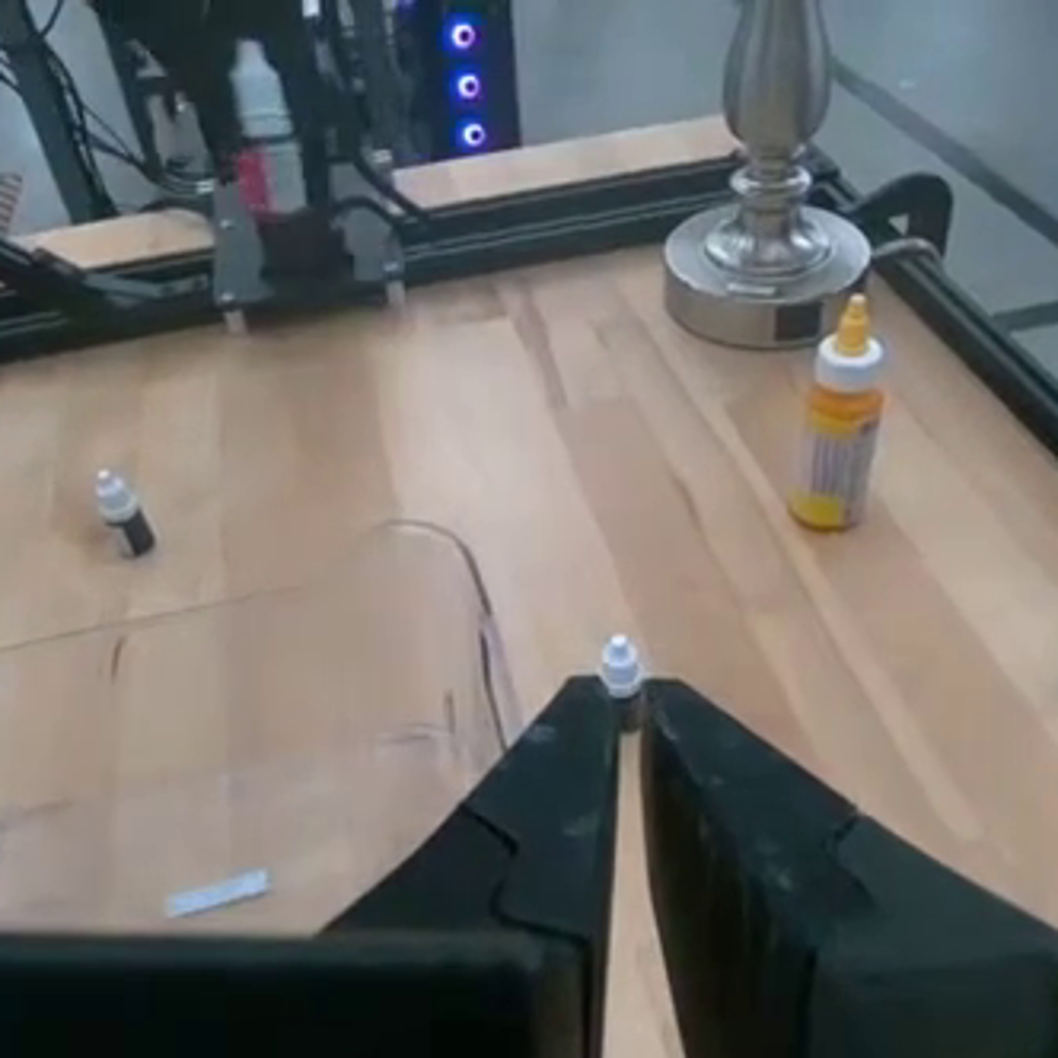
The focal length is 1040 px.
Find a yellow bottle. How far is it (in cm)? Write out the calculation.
Location: (846, 399)
Endpoints: (822, 526), (865, 297)
Size in the image = sqrt((865 - 822)^2 + (526 - 297)^2) = 233 px
True size ≈ 11.1 cm
Depth = focal length * true size / size in the image = 1040 * 11.1 / 233 = 49.5 cm
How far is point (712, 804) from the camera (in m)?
0.080
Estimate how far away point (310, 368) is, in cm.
64.6
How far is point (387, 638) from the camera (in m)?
0.473
